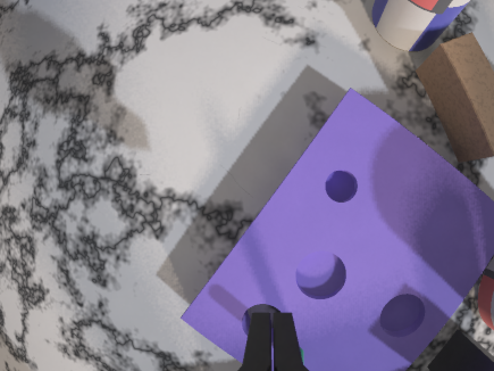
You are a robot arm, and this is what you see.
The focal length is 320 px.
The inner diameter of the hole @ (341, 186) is 1.9 centimeters.
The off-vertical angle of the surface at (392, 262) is 90°.
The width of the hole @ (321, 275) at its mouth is 3.1 centimeters.
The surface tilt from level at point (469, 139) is 90°.
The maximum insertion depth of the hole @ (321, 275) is 0.6 centimeters.
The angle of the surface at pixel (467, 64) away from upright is 90°.
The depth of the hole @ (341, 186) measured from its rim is 1.2 centimeters.
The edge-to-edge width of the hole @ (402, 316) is 3.0 centimeters.
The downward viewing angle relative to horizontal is 80°.
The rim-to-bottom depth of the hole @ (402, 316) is 1.0 centimeters.
